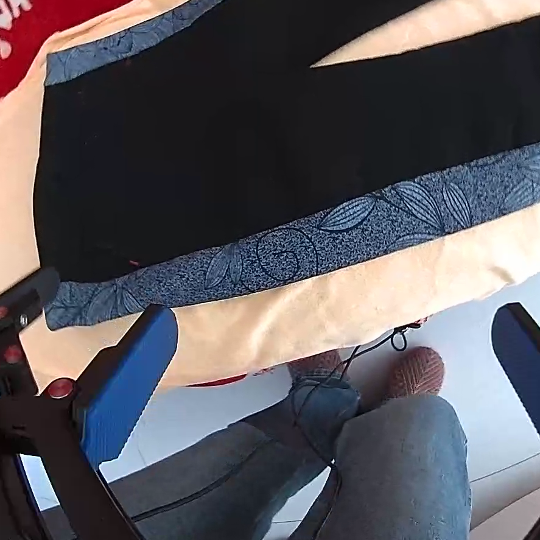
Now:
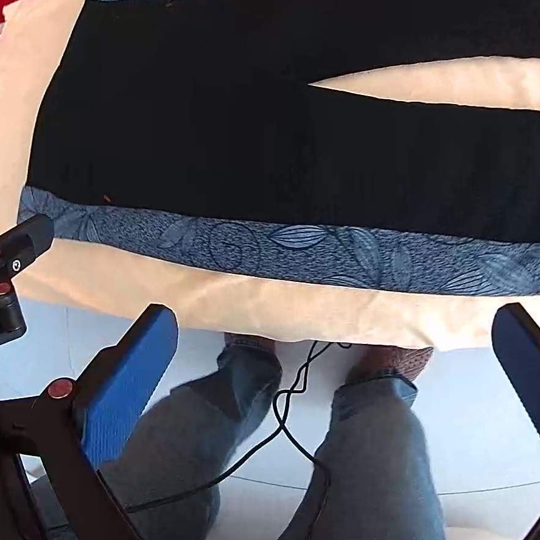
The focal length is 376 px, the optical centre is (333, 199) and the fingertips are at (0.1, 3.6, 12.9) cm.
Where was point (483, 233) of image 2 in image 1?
[514, 142]
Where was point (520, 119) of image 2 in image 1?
[499, 35]
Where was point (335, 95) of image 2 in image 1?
[335, 69]
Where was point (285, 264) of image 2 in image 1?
[344, 249]
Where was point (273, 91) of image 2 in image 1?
[265, 96]
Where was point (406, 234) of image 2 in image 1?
[448, 171]
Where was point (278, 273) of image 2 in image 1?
[341, 260]
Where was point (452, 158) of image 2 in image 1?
[458, 88]
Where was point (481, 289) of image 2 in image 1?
[536, 195]
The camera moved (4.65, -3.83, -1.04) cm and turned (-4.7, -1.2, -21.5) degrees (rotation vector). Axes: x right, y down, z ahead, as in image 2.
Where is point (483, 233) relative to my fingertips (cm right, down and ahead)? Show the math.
In image 1: (514, 142)
Lens distortion: too large to triangulate
Depth ≈ 29.7 cm
Right of the camera ≈ 12.6 cm
Down from the camera ≈ 2.8 cm
From the fingertips = (right, down, depth) - fingertips = (12.6, 2.8, 29.7) - (0.1, 3.6, 12.9) = (12.5, -0.8, 16.8) cm
Between the fingers? no
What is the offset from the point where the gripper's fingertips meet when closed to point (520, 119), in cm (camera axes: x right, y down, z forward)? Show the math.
In image 1: (499, 35)
Lens distortion: too large to triangulate
Depth ≈ 30.4 cm
Right of the camera ≈ 16.9 cm
Down from the camera ≈ -7.3 cm
From the fingertips = (right, down, depth) - fingertips = (16.9, -7.3, 30.4) - (0.1, 3.6, 12.9) = (16.8, -10.9, 17.5) cm
Between the fingers? no
